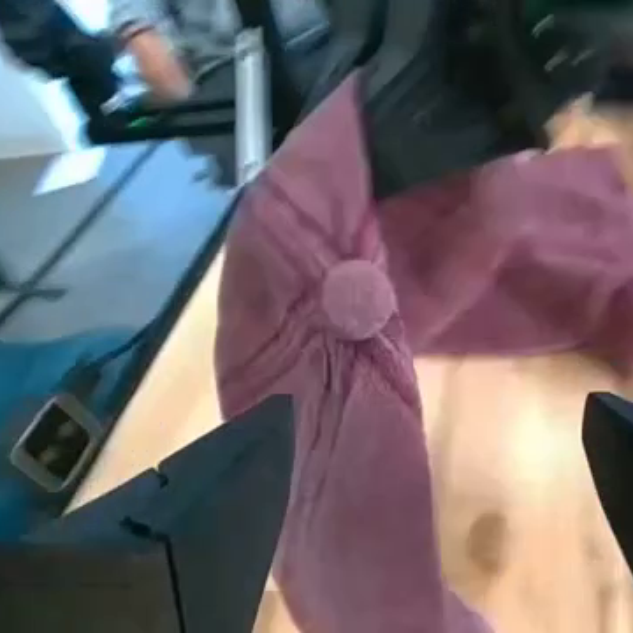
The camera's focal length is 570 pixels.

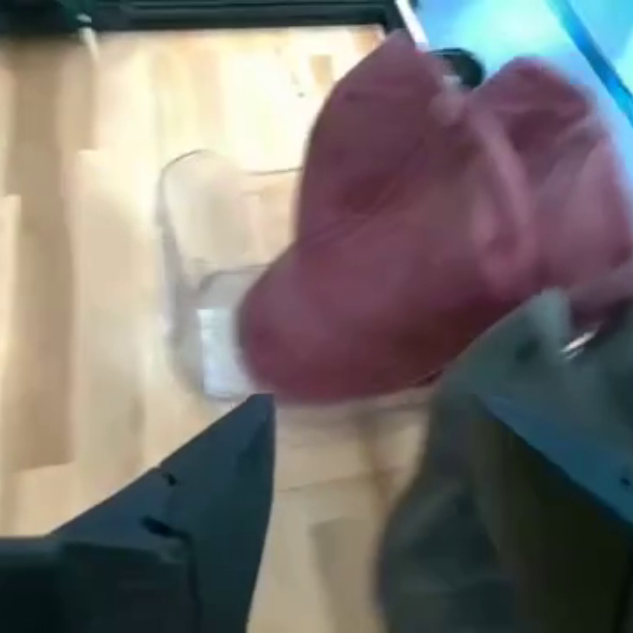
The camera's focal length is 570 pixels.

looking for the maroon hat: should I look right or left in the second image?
right
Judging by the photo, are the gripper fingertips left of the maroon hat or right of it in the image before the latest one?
left
